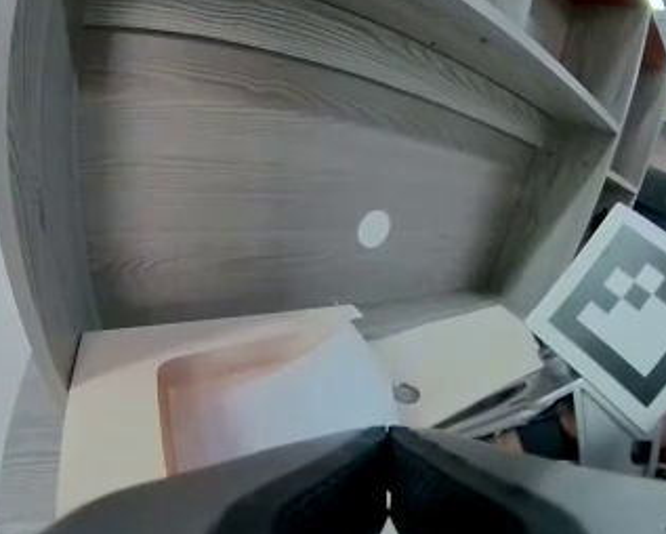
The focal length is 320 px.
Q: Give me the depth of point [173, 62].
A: Depth: 22.3cm.
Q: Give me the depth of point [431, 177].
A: Depth: 39.2cm.
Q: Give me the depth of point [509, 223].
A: Depth: 51.4cm.
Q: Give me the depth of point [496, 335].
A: Depth: 40.4cm.
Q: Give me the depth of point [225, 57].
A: Depth: 23.7cm.
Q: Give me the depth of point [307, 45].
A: Depth: 25.0cm.
